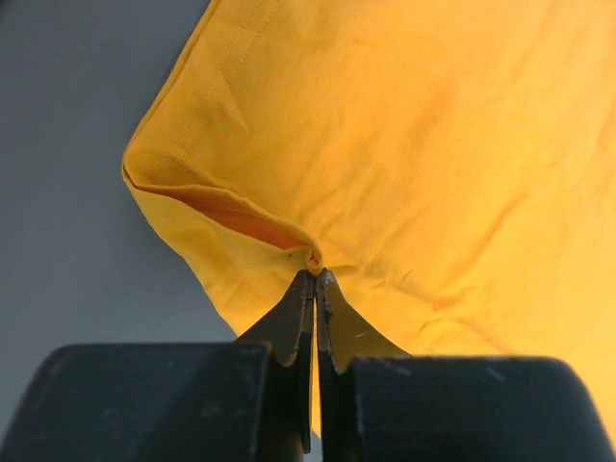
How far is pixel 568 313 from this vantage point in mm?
248

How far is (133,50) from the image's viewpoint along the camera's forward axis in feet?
0.501

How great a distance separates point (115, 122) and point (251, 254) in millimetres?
79

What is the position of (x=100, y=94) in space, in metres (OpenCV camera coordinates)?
(-0.087, -0.056, 0.153)

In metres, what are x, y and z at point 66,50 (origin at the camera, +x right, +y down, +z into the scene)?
(-0.097, -0.072, 0.147)

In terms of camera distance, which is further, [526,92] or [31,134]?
[526,92]

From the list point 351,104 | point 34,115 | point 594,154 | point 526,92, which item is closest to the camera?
point 34,115

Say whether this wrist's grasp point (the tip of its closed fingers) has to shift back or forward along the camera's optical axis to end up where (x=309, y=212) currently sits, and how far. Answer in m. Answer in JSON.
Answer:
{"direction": "forward", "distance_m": 0.035}

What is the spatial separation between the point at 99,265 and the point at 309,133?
0.112m

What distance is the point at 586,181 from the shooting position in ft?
0.756

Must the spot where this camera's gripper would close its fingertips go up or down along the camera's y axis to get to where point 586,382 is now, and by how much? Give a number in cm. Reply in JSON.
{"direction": "down", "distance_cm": 8.9}

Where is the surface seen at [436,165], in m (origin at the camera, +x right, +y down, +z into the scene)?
(0.065, -0.035, 0.199)

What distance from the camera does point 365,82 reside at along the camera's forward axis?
0.180 m

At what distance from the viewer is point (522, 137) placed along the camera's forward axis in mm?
211

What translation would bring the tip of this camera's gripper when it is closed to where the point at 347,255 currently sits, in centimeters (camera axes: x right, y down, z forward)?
(1.7, -0.7, 4.5)

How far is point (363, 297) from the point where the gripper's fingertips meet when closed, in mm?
61

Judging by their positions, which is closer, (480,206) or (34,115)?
(34,115)

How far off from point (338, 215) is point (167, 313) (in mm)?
95

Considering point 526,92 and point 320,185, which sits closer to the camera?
point 320,185

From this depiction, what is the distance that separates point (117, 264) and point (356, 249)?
0.113 metres

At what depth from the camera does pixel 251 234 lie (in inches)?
6.63

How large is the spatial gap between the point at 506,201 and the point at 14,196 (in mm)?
243

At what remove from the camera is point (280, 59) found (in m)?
0.167

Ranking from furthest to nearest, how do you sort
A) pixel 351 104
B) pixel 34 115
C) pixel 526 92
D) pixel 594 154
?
pixel 594 154, pixel 526 92, pixel 351 104, pixel 34 115

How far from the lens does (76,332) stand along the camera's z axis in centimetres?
16.8

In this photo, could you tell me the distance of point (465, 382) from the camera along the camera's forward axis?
3.2 centimetres

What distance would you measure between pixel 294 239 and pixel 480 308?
0.426 feet
